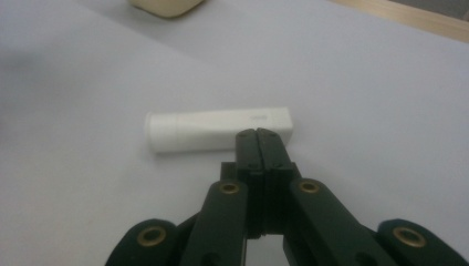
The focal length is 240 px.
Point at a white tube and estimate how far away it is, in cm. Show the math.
Pixel: (204, 130)
Opposite edges: (146, 133), (292, 127)
Apparent size = √((292 − 146)² + (133 − 127)²) = 146 px
Real size ≈ 8.8 cm
Distance = focal length × real size ÷ apparent size = 240 × 8.8 ÷ 146 = 14.5 cm
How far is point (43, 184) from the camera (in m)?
0.145
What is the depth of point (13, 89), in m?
0.192
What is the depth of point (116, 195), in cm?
14.2
